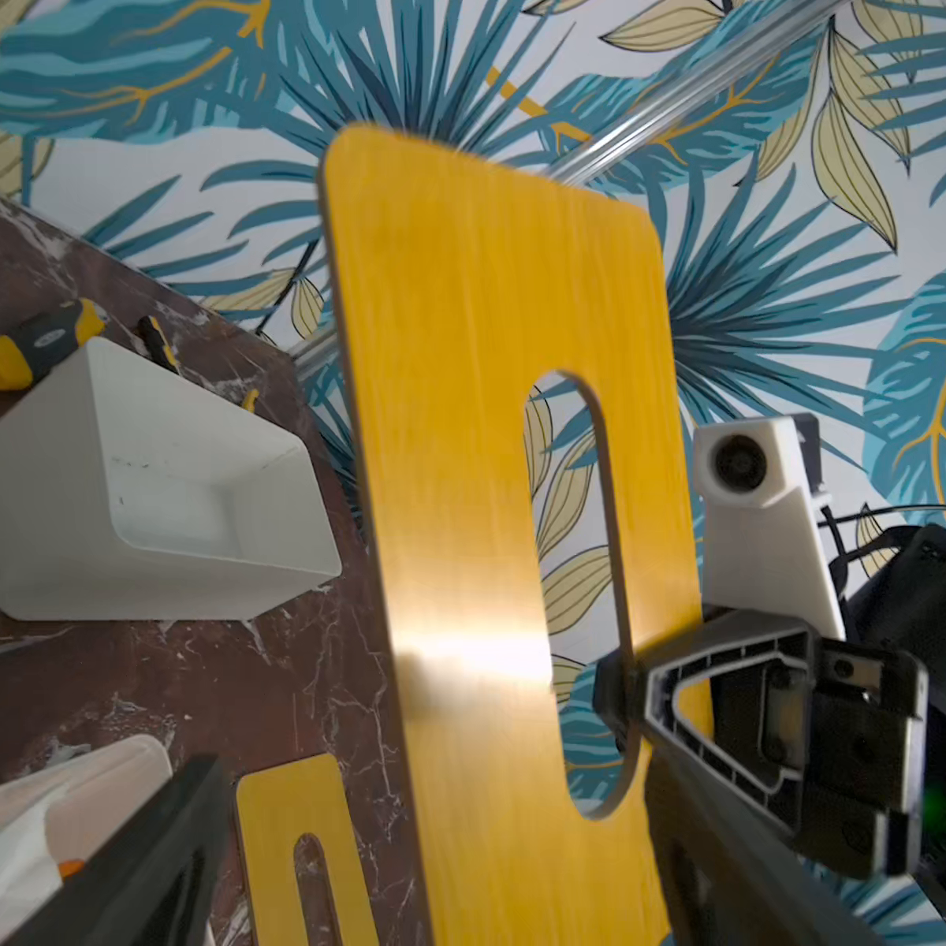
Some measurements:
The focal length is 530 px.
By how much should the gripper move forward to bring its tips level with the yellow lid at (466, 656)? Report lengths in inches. about 0.9 inches
